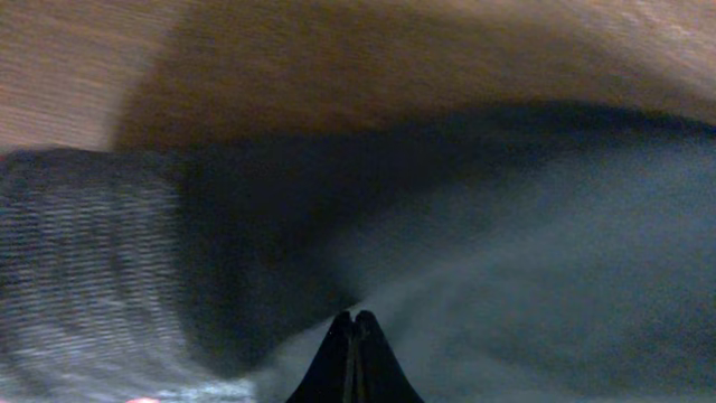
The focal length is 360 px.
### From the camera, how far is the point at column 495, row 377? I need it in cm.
The depth is 14.2 centimetres.

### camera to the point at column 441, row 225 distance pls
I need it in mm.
122 millimetres or so.

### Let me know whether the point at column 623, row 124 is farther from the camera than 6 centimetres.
yes

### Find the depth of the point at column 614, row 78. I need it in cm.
About 11.4 centimetres from the camera.

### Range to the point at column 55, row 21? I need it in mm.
About 104 millimetres.

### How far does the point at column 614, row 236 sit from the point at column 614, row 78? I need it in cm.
Estimated: 5.4 centimetres.

